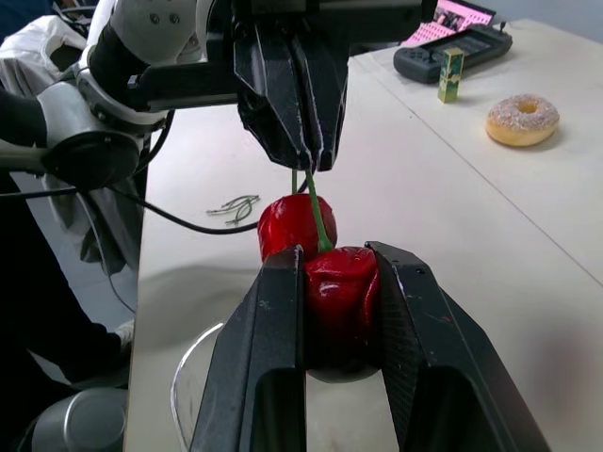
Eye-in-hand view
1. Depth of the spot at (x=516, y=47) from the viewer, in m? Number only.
0.643
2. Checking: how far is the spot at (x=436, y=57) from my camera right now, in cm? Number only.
57.6
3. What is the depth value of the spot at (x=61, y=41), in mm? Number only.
1003
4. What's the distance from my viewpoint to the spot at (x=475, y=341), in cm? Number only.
6.1
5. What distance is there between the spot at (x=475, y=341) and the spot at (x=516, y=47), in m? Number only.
0.757
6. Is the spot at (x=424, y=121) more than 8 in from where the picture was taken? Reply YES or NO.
YES
